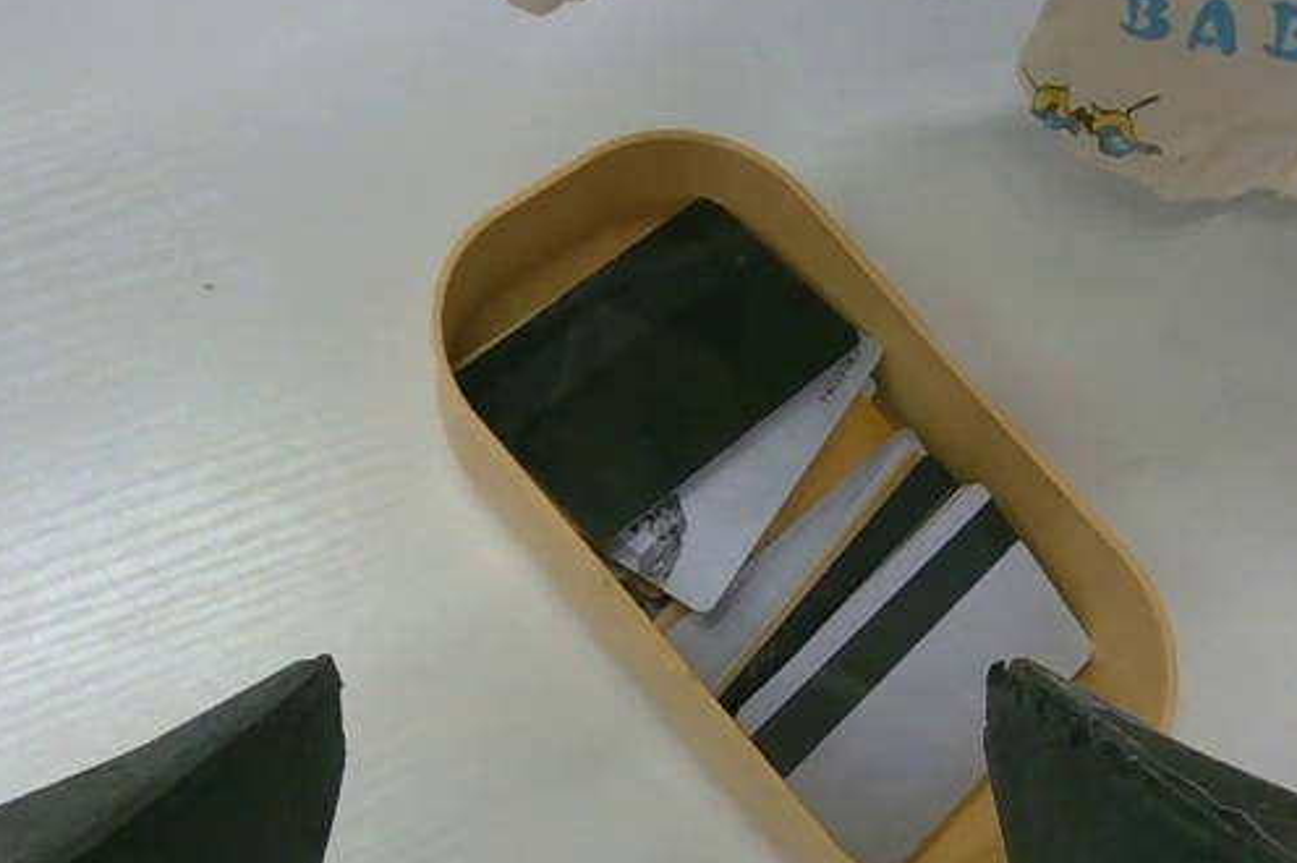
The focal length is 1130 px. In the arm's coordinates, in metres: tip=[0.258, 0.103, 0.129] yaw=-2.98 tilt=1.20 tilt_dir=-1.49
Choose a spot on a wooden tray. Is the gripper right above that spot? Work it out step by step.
Wooden tray: at (618, 189)
Going straight down, the gripper lands at: (559, 780)
Gap right in the picture ≈ 0.006 m
Gap up in the picture ≈ 0.139 m
Picture right, in the arm's axes = (cos(yaw), sin(yaw)) = (cos(-2.98), sin(-2.98)) = (-0.987, -0.161)
Picture up, in the arm's axes = (-sin(yaw), cos(yaw)) = (0.161, -0.987)
Move = gap right * picture right + gap up * picture up = 0.006 * (-0.987, -0.161) + 0.139 * (0.161, -0.987) = (0.016, -0.138) m
Target = tip + move = (0.258, 0.103) + (0.016, -0.138) = (0.274, -0.035) m
Length of the move = sqrt(0.016^2 + (-0.138)^2) = 0.139 m
Lined up (within 0.02 m)? 0.139 >= 0.02, so no
